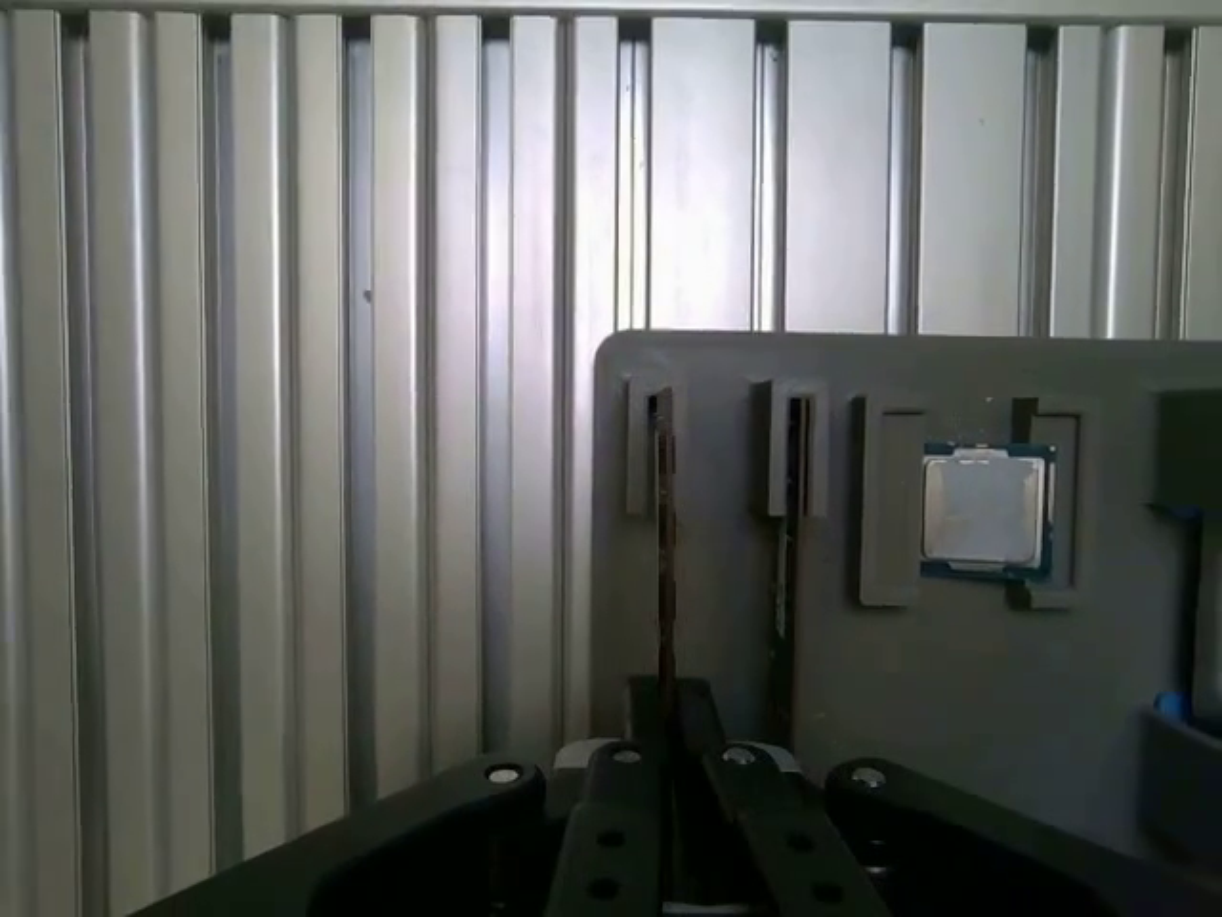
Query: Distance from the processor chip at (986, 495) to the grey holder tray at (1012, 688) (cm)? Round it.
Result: I get 6 centimetres.
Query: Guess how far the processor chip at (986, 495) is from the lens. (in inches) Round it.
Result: Somewhere near 8 inches.
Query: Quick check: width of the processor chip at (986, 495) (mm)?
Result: 33 millimetres
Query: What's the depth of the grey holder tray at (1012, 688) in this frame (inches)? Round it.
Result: Somewhere near 8 inches.
